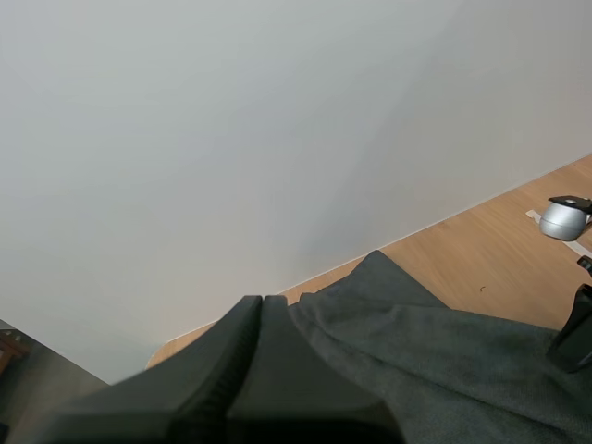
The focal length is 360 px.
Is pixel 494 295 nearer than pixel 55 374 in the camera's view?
Yes

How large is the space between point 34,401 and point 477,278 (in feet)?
6.571

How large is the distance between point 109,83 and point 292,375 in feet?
1.350

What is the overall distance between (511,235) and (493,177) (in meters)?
0.099

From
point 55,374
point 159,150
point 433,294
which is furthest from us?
point 55,374

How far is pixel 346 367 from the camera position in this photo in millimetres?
456

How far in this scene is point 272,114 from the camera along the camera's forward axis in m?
0.435

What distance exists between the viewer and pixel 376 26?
15.73 inches

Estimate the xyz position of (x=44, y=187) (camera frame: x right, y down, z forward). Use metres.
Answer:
(-0.313, -0.036, 0.437)

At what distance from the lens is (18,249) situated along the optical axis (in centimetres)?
48.0

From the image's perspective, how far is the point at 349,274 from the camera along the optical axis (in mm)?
581

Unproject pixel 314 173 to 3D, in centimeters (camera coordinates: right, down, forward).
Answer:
(1.9, -6.0, 49.5)

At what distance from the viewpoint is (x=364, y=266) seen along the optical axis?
574mm

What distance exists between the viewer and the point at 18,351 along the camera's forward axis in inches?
76.13

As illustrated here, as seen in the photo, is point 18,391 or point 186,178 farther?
point 18,391

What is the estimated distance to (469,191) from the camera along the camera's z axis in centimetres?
56.2

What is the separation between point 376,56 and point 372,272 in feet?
1.006

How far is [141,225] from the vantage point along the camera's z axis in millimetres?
492

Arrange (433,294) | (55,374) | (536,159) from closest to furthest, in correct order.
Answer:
(433,294)
(536,159)
(55,374)

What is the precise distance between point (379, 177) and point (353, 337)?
0.738ft

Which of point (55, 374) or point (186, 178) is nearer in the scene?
point (186, 178)

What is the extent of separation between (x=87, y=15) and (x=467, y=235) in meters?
0.544

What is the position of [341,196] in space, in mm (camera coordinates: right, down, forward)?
(59, -30, 526)
